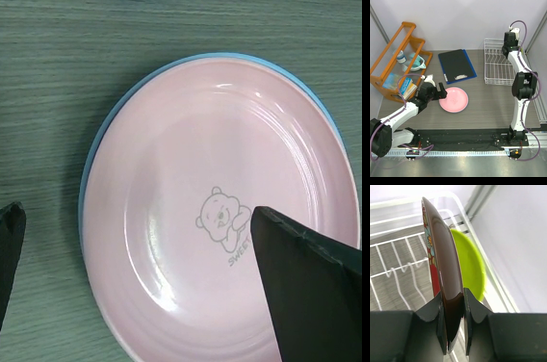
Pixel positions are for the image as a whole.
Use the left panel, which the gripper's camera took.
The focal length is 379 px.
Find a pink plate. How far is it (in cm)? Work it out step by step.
Pixel: (178, 166)
Endpoints: (133, 359), (293, 75)
Span in the image = sqrt((293 - 133)**2 + (359 - 75)**2) = 326 px
Real span ~ 19.5 cm
Depth = focal length * real span / span in the image = 379 * 19.5 / 326 = 22.7 cm
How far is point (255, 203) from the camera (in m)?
0.254
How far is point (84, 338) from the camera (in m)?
0.225
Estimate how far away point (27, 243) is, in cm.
21.3
